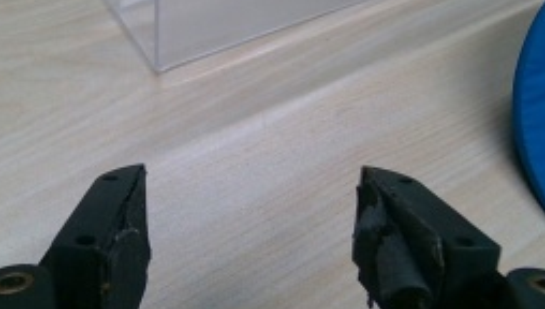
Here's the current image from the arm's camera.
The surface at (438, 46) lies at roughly 21 cm from the camera.
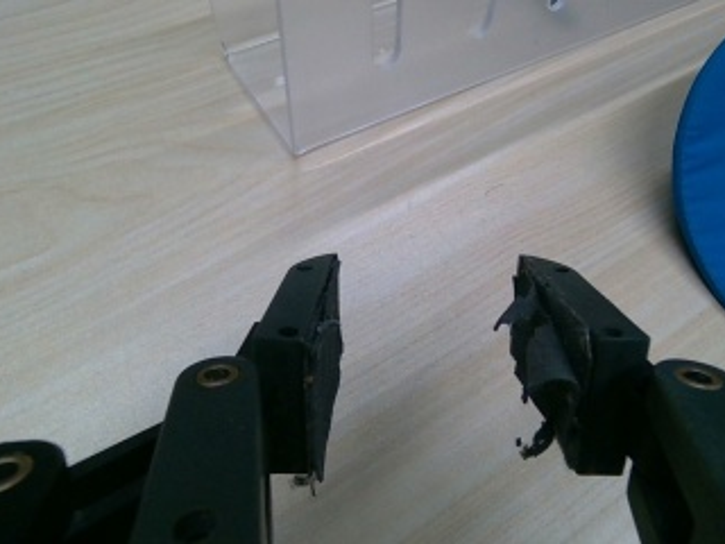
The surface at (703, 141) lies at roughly 16 cm from the camera.
